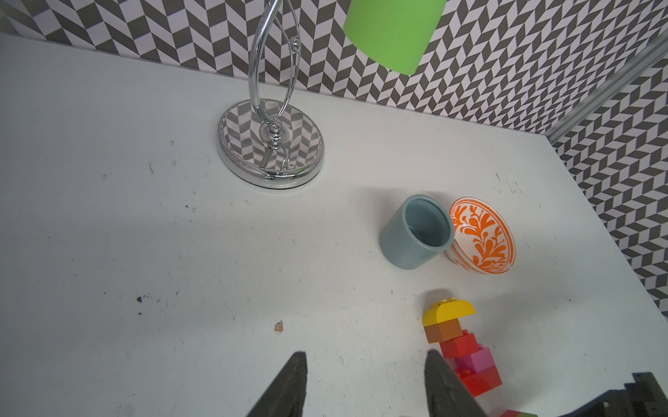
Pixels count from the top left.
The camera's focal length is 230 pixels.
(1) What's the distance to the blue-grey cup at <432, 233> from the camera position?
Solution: 12.7 in.
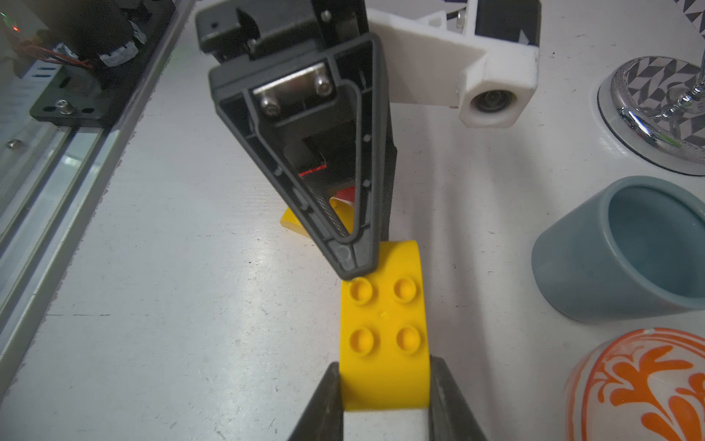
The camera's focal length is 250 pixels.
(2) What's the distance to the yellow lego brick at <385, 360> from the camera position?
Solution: 3.3 in.
